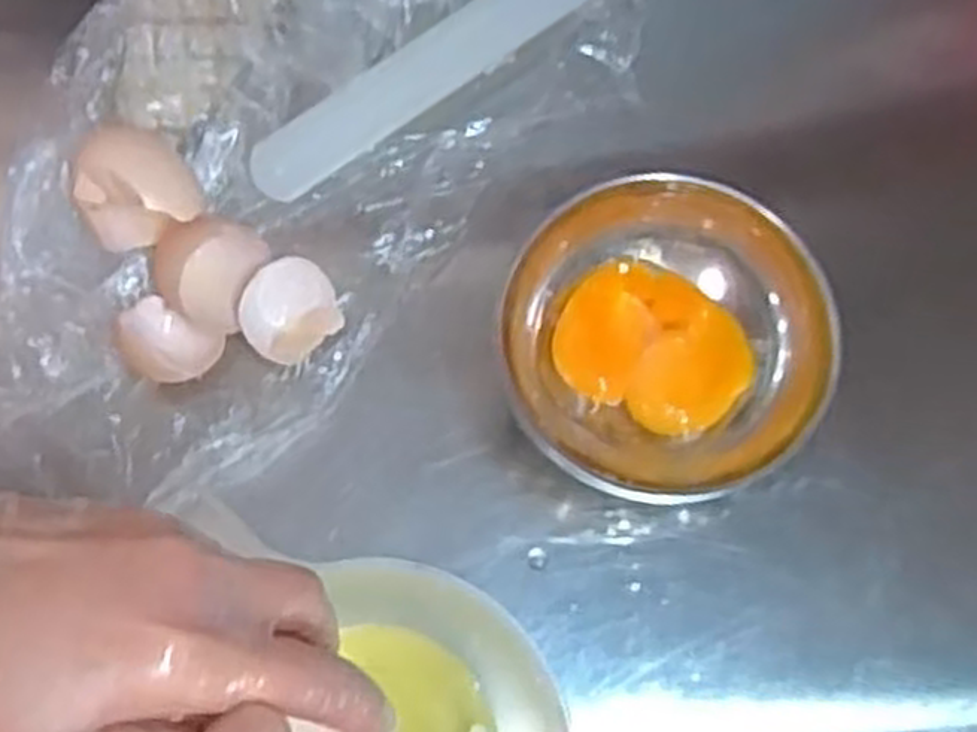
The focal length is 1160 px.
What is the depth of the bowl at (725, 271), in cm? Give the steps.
Endpoints: (498, 339), (839, 339)
Physical span ≈ 12.4 cm
Apparent span = 839 - 498 = 341 px
Depth = focal length * physical span / apparent span = 1160 * 12.4 / 341 = 42.2 cm
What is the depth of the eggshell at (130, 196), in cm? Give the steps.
Endpoints: (90, 131), (158, 240)
Physical span ≈ 4.8 cm
Apparent span = sqrt((158 - 90)^2 + (240 - 131)^2) = 128 px
Depth = focal length * physical span / apparent span = 1160 * 4.8 / 128 = 43.5 cm
